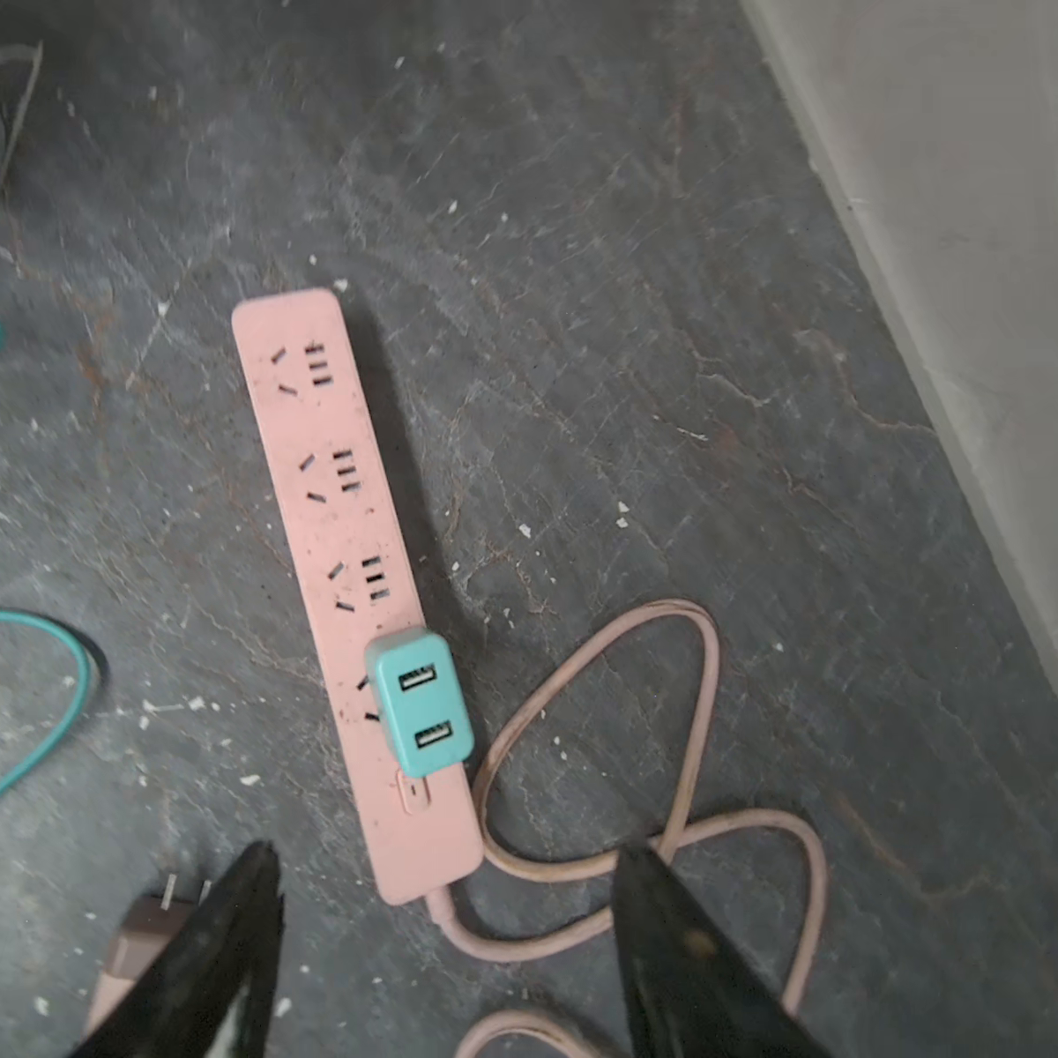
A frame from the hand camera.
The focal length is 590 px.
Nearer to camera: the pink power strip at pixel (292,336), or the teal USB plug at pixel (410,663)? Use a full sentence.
Between the pink power strip at pixel (292,336) and the teal USB plug at pixel (410,663), the one that comes first in depth is the teal USB plug.
